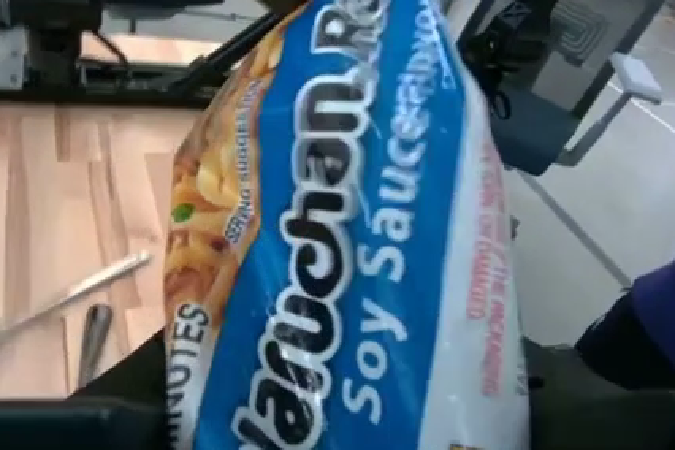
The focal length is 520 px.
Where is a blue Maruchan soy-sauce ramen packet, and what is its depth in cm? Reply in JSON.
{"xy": [346, 355], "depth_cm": 5.9}
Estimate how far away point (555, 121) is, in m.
1.61
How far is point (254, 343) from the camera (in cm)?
6.5
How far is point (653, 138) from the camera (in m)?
3.07
